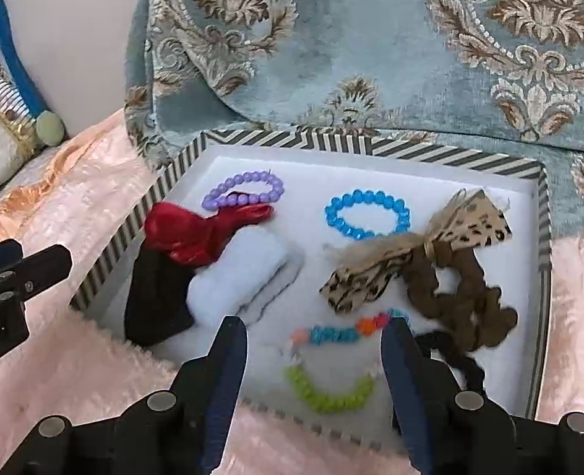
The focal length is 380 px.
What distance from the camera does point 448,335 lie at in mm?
208

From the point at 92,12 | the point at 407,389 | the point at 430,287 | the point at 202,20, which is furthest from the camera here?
the point at 92,12

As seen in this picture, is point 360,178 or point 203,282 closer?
point 203,282

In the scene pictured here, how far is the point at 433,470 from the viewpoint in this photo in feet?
0.198

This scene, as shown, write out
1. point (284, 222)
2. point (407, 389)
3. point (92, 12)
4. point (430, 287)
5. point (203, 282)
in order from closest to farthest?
1. point (407, 389)
2. point (430, 287)
3. point (203, 282)
4. point (284, 222)
5. point (92, 12)

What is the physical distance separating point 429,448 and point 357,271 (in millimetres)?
169

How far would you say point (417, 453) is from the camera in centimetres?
6.9

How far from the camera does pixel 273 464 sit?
0.633 ft

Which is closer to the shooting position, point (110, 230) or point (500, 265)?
point (500, 265)

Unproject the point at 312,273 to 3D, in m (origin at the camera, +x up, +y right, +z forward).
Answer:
(-0.026, 0.015, 0.277)

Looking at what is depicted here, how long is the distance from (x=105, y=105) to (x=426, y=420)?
0.692 m

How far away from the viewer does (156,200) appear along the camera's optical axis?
346 millimetres

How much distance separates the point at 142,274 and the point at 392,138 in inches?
8.92

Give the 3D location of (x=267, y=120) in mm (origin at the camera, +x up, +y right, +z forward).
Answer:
(124, -27, 394)

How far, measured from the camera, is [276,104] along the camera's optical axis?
389mm

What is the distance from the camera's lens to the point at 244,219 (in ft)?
0.998

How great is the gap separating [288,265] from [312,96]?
191mm

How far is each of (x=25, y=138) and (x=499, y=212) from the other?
0.812 metres

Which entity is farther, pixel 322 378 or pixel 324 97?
pixel 324 97

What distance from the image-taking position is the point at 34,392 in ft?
0.808

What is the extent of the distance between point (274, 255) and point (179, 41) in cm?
27.9

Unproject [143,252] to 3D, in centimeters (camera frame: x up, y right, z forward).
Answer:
(-1.2, -11.6, 28.3)

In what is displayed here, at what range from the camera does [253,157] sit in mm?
381
